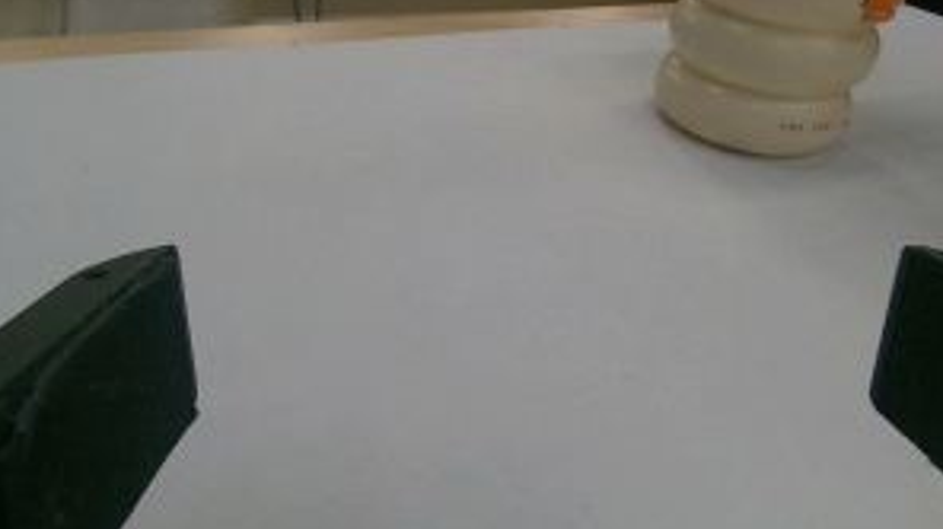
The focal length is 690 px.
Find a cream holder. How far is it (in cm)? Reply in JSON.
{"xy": [785, 7], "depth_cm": 31.0}
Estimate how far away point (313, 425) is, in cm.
19.0
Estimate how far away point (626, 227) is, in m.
0.287
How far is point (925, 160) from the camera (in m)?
0.373
